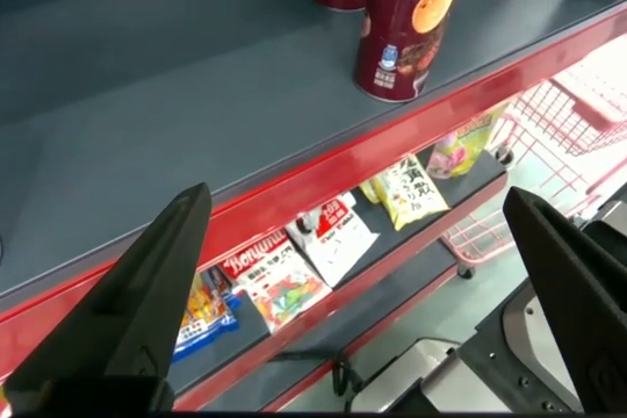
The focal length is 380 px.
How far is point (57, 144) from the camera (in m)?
0.27
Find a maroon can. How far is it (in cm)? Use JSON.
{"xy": [405, 22], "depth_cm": 27.1}
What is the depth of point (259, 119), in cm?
29.9
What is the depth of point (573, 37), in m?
0.42
